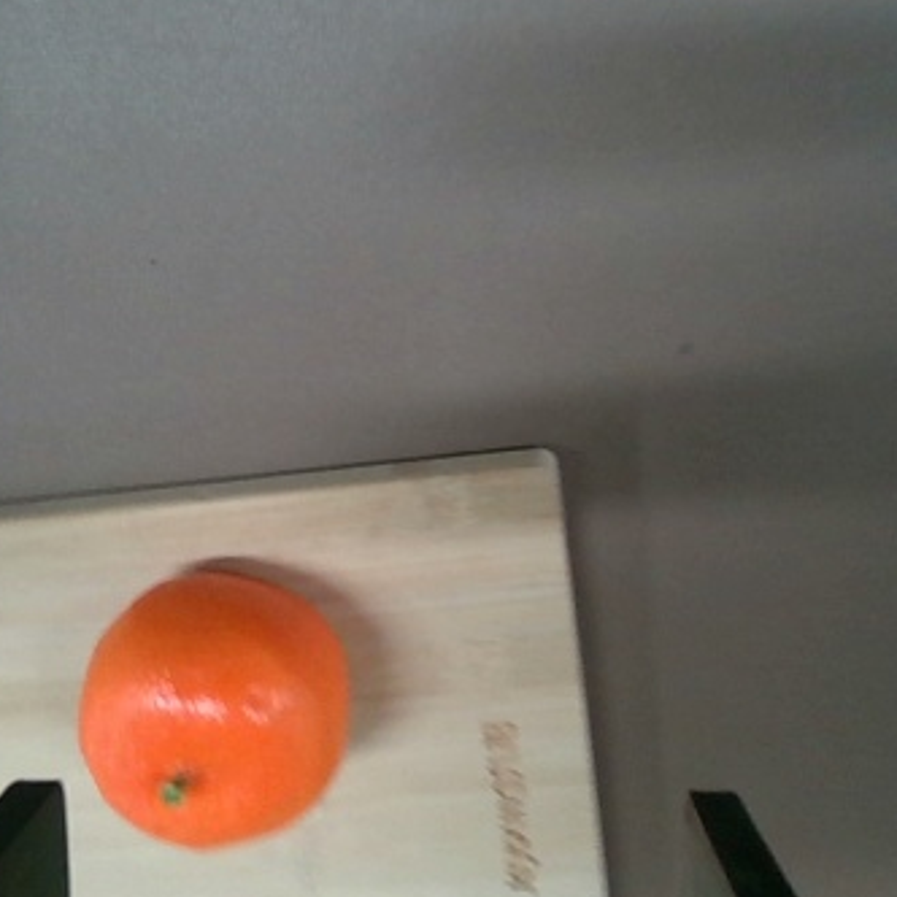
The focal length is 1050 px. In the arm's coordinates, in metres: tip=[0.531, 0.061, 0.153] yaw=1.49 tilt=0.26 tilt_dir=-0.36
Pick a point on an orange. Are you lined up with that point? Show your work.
Orange: at (220, 706)
Spot straight below the gripper: (442, 503)
Gap right in the picture ≈ -0.054 m
Gap up in the picture ≈ -0.036 m
Picture right, in the arm's axes = (cos(yaw), sin(yaw)) = (cos(1.49), sin(1.49)) = (0.081, 0.997)
Picture up, in the arm's axes = (-sin(yaw), cos(yaw)) = (-0.997, 0.081)
Move = gap right * picture right + gap up * picture up = -0.054 * (0.081, 0.997) + (-0.036) * (-0.997, 0.081) = (0.032, -0.057) m
New position = tip + move = (0.531, 0.061) + (0.032, -0.057) = (0.563, 0.004) m
Length of the move = sqrt(0.032^2 + (-0.057)^2) = 0.065 m
Lined up (within 0.02 m)? 0.065 >= 0.02, so no
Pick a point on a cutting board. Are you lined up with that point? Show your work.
Cutting board: at (466, 874)
Spot straight below the gripper: (442, 503)
Gap right in the picture ≈ 0.005 m
Gap up in the picture ≈ -0.135 m
Picture right, in the arm's axes = (cos(yaw), sin(yaw)) = (cos(1.49), sin(1.49)) = (0.081, 0.997)
Picture up, in the arm's axes = (-sin(yaw), cos(yaw)) = (-0.997, 0.081)
Move = gap right * picture right + gap up * picture up = 0.005 * (0.081, 0.997) + (-0.135) * (-0.997, 0.081) = (0.135, -0.006) m
New position = tip + move = (0.531, 0.061) + (0.135, -0.006) = (0.666, 0.055) m
Length of the move = sqrt(0.135^2 + (-0.006)^2) = 0.135 m
Lined up (within 0.02 m)? 0.135 >= 0.02, so no
